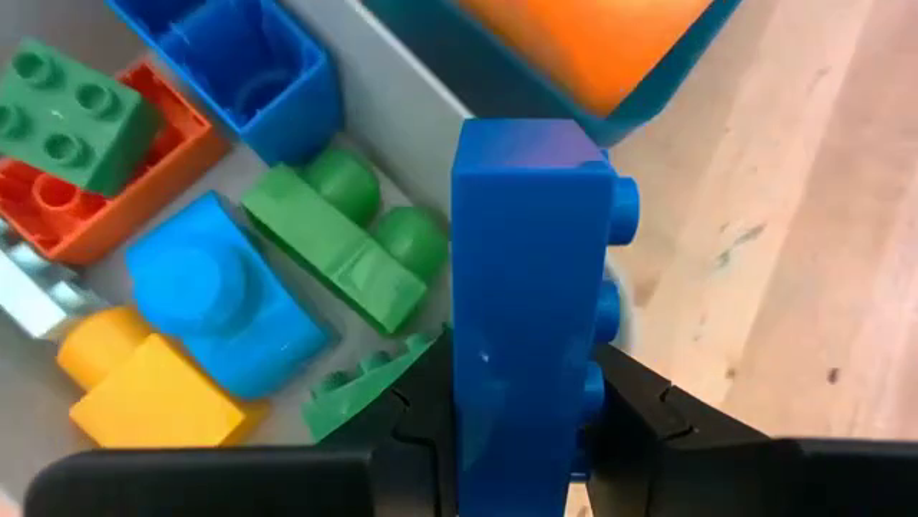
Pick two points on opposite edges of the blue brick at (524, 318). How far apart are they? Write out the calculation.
Actual size: about 1.9 cm
Edges: (453, 318), (595, 318)
Size in pixels = 595 - 453 = 142 px
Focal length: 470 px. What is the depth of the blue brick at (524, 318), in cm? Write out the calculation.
Distance = focal length * actual size / size in pixels = 470 * 1.9 / 142 = 6.3 cm
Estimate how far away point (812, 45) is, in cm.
22.4
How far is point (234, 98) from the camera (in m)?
0.141
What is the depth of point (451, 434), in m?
0.072
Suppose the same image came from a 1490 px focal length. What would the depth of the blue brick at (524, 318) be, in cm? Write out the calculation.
Distance = focal length * actual size / size in pixels = 1490 * 1.9 / 142 = 19.9 cm
